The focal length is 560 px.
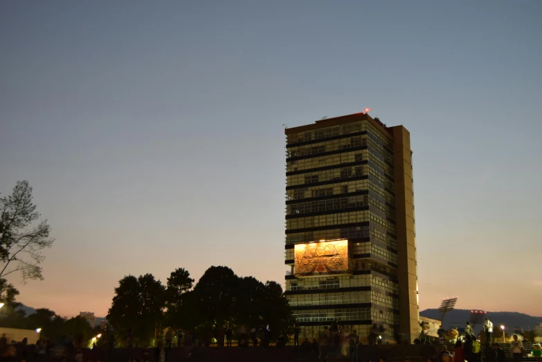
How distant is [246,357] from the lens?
4659cm

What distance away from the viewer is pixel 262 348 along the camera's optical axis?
4856cm

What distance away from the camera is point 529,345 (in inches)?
1838

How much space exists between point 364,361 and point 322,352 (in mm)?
5993

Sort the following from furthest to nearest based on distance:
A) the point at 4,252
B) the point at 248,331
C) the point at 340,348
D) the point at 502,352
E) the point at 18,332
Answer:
the point at 248,331, the point at 18,332, the point at 4,252, the point at 340,348, the point at 502,352

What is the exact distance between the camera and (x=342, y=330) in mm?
41594

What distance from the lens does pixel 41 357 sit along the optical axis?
147ft

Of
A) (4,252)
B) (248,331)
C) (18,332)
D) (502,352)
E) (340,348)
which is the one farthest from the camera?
(248,331)

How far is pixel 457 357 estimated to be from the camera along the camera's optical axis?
2000 cm

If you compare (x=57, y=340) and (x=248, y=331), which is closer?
(x=57, y=340)

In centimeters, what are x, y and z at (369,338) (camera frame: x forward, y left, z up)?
(5034, -879, -1402)

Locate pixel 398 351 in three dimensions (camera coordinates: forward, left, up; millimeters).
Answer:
(45688, -10338, -13794)

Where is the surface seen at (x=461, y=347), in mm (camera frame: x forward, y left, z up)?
(20250, -6848, -5964)

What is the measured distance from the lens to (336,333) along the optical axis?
148ft

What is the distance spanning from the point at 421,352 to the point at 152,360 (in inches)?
792

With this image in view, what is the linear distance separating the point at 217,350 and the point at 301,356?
7.49 m

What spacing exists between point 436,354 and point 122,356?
26034mm

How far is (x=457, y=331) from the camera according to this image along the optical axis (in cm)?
4347

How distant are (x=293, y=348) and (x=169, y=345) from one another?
10.6m

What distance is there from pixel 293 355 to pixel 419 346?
10317 mm

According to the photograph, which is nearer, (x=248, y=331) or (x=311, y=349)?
(x=311, y=349)

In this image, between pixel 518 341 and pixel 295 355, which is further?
pixel 295 355

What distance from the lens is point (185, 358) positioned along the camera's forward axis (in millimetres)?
46938
